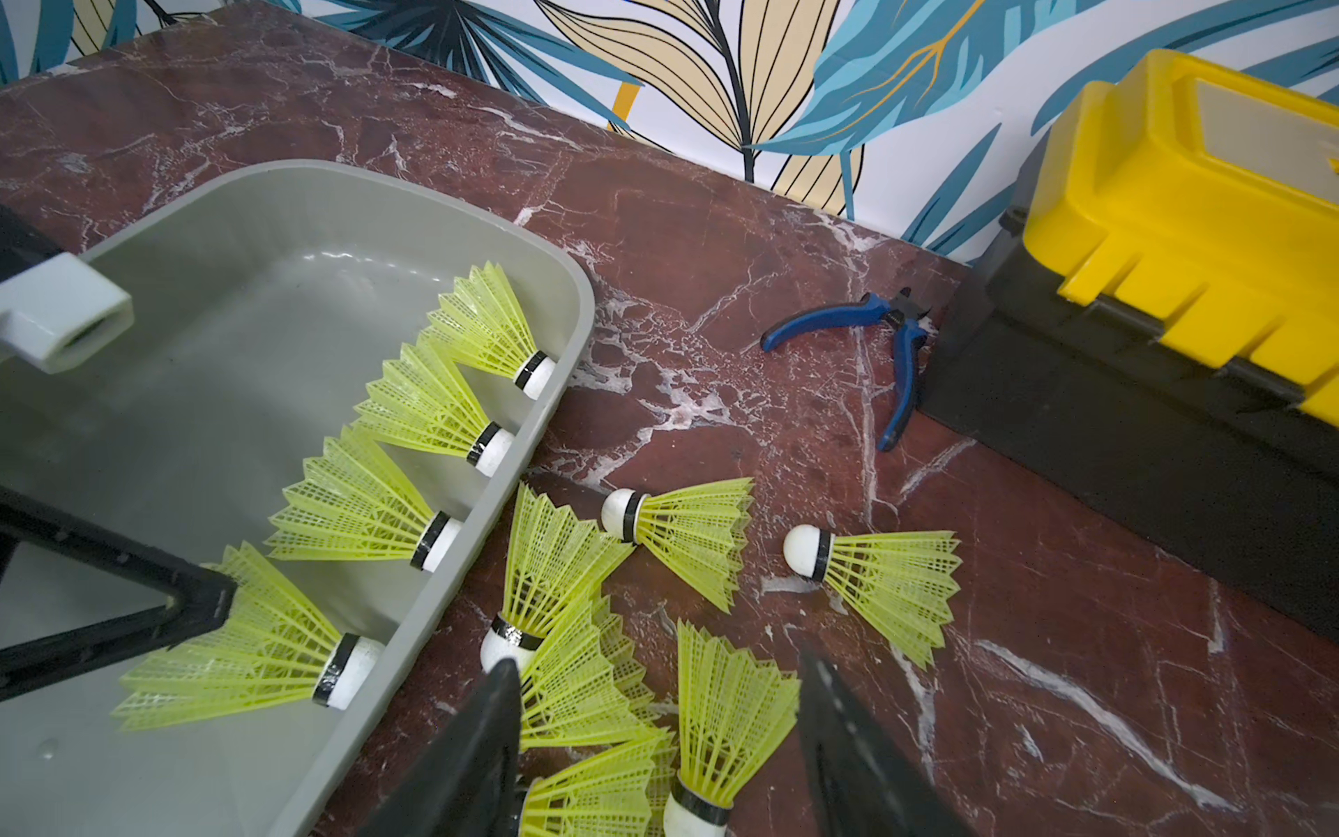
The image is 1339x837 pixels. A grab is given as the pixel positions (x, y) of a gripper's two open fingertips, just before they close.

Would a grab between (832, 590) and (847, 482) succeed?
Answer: No

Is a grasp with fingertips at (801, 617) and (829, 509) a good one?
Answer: Yes

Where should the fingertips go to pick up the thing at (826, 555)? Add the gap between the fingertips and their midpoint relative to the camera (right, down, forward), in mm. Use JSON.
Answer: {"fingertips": [[891, 674], [908, 513]], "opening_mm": 81, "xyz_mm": [123, 82, 239]}

